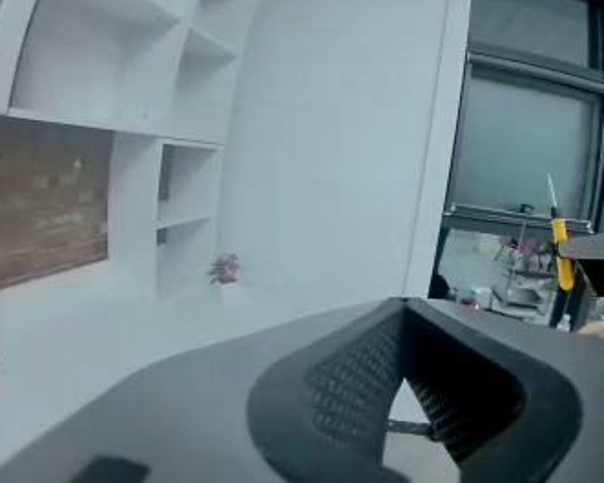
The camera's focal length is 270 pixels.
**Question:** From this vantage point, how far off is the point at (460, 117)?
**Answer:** Approx. 111.8cm.

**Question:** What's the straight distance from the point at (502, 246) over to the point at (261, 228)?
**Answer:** Approx. 131.4cm.

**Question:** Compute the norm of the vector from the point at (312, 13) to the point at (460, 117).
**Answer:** Approx. 89.7cm.

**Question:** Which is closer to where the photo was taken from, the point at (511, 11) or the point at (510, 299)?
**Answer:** The point at (511, 11).

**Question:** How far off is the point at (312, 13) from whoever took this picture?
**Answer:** Approx. 94.6cm.

